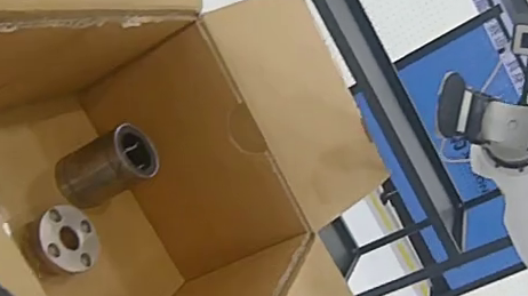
Input: I'm about to grab the metal tube at (x=121, y=157). How wide is it, in inches? Tell me briefly.
Output: From the image, the width of the metal tube at (x=121, y=157) is estimated at 2.0 inches.
Input: Figure out the length of the metal tube at (x=121, y=157). Use inches. Tell me briefly.
Output: At full length, the metal tube at (x=121, y=157) measures close to 3.4 inches.
Input: What's the z-distance of the metal tube at (x=121, y=157) from the camera, in inches? Tell me briefly.
Output: Seen from the camera, the metal tube at (x=121, y=157) lies at a depth of 18.3 inches.
